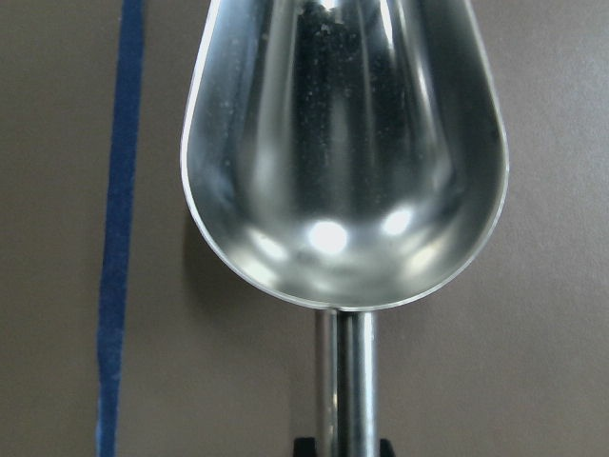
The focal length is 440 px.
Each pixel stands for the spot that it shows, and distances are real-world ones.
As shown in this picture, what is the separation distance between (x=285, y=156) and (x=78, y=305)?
0.313 feet

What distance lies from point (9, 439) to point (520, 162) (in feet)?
0.735

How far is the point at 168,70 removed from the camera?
0.174 m

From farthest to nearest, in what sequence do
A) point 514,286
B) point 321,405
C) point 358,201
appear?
1. point 514,286
2. point 358,201
3. point 321,405

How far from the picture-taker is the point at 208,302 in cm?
16.9

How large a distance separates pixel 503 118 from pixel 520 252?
0.184ft

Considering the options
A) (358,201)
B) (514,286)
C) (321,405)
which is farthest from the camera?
(514,286)

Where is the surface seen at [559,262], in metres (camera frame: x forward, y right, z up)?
(0.181, 0.104, -0.015)

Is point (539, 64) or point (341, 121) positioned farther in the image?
point (539, 64)

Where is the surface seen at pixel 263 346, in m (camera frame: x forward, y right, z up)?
(0.169, -0.016, -0.046)

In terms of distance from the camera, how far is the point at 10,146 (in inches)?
6.59

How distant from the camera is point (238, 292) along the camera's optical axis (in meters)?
0.170

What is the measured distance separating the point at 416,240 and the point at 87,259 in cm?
12.2

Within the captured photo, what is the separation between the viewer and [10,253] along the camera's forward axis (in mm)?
164

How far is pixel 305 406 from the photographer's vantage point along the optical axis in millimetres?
168

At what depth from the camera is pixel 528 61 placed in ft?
0.611

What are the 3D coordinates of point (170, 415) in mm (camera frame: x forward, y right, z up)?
(164, -50, -70)

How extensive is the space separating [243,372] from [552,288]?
12.9cm

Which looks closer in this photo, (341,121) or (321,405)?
(321,405)

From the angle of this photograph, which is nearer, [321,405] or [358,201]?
[321,405]

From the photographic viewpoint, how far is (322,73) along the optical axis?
0.164 meters

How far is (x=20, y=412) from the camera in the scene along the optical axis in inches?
6.31

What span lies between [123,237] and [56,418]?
2.76 inches
